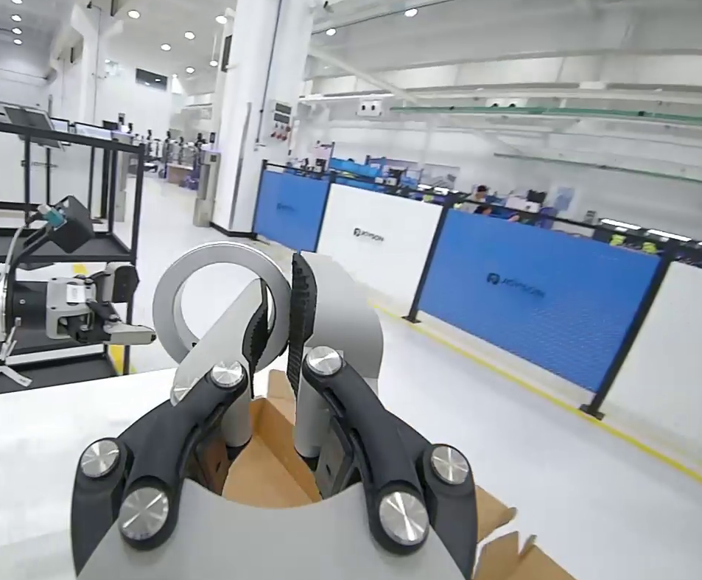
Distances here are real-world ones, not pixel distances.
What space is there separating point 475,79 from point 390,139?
1357mm

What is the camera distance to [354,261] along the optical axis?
10.681ft

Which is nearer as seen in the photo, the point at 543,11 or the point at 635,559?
the point at 635,559

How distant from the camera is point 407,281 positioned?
9.949ft

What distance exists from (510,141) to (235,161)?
12.186ft

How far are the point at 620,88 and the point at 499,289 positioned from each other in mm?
3404

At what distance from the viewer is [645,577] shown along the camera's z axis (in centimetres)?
130.1

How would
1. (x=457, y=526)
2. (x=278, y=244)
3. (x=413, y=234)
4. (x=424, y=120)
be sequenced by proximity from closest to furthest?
(x=457, y=526) < (x=413, y=234) < (x=278, y=244) < (x=424, y=120)

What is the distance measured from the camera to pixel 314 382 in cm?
8.7

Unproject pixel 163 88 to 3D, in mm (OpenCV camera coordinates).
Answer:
(-2346, -2536, 4007)

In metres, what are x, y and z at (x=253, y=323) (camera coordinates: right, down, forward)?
(-0.030, 0.010, 0.105)

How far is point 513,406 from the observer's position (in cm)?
218.8

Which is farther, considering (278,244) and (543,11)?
(543,11)

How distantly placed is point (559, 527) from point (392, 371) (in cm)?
103.0

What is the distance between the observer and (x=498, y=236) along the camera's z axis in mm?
2603

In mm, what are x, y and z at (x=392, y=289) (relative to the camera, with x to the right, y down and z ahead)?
(327, -12, 3118)

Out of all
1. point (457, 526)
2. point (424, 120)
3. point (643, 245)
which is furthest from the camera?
point (424, 120)

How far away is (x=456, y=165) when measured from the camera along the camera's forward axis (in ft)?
16.599

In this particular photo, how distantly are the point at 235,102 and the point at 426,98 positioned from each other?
137.39 inches

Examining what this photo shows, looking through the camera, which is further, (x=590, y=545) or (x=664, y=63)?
(x=664, y=63)

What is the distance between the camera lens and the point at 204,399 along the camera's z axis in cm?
7.8

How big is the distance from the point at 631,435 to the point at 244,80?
3388 millimetres

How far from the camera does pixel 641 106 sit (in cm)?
413.0
